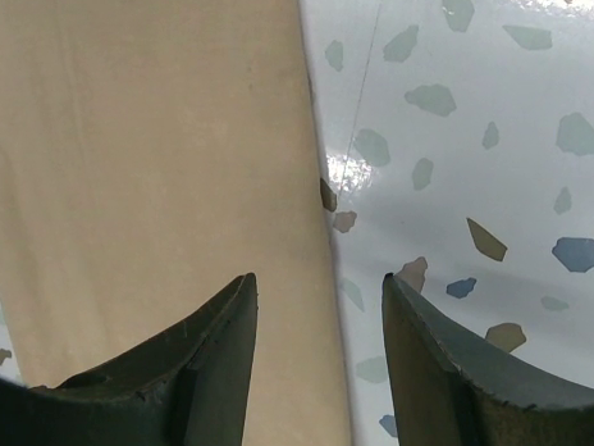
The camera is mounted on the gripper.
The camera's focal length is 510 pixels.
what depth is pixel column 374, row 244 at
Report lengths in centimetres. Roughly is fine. It's roughly 19 cm from the lens.
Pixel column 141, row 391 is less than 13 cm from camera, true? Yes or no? Yes.
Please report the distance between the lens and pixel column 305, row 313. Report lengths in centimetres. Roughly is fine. Looks like 21 cm.
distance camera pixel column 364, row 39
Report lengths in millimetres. Looks like 171 mm.
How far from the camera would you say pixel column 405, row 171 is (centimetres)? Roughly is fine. That's 18 cm.
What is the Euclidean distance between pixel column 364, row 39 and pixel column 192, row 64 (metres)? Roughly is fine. Estimated: 0.07 m.
